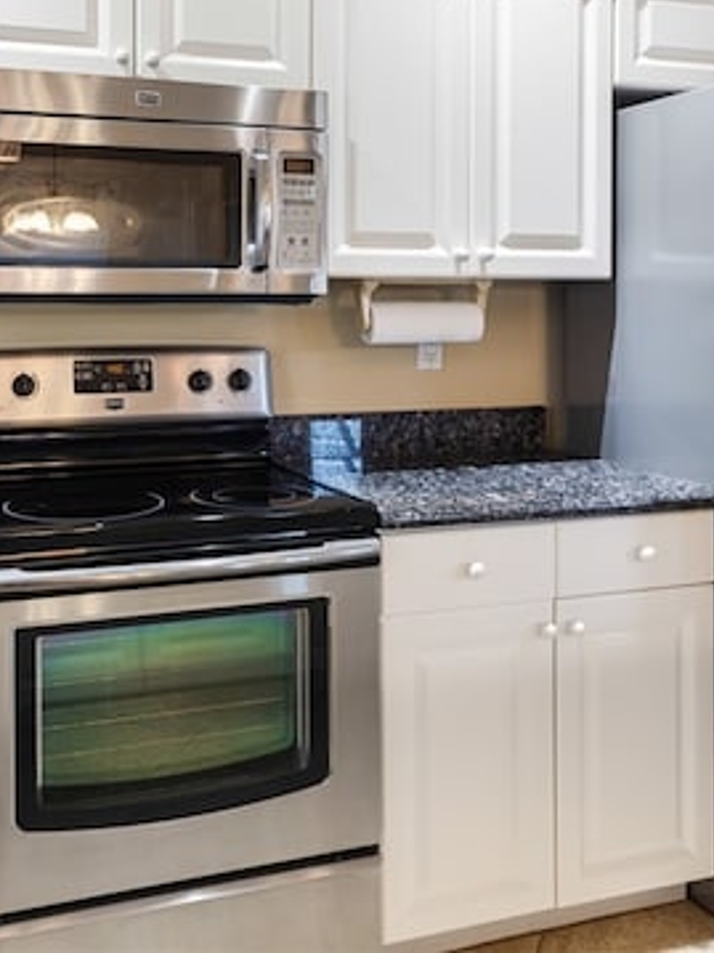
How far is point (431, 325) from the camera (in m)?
2.461
